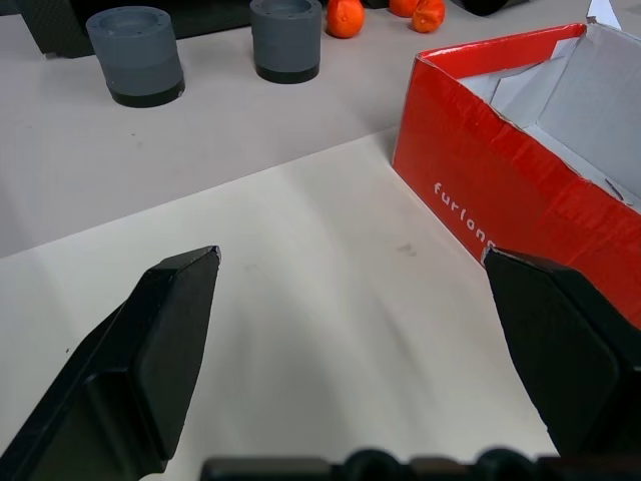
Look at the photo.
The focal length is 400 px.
Seen from the camera, of the surface at 98,96 and the surface at 19,256 the further one is the surface at 98,96.
Checking the surface at 629,38 against the surface at 253,410, the one with less depth is the surface at 253,410.
The image puts the surface at 416,84 at a depth of 22.9 cm.
Ranking the surface at 417,118 and the surface at 604,171 by depth, the farther comes out as the surface at 604,171.
The real-world distance between the surface at 417,118 and the surface at 253,410 is approximately 18.5 cm.
